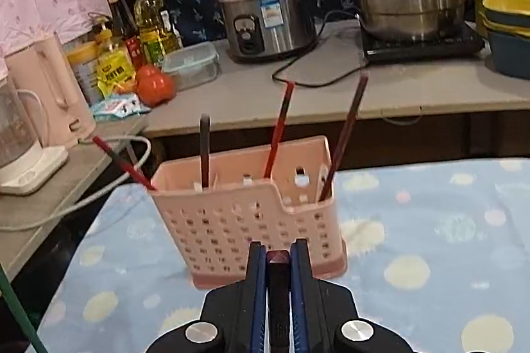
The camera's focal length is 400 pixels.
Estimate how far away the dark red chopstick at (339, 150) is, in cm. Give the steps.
Actual size ≈ 13.5 cm
Endpoints: (323, 200), (365, 73)
Size in pixels = √((365 − 323)² + (200 − 73)²) = 134 px
Depth = focal length × actual size ÷ size in pixels = 400 × 13.5 ÷ 134 = 40.3 cm
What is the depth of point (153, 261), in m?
0.52
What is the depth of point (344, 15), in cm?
124.5
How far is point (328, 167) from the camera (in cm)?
41.5
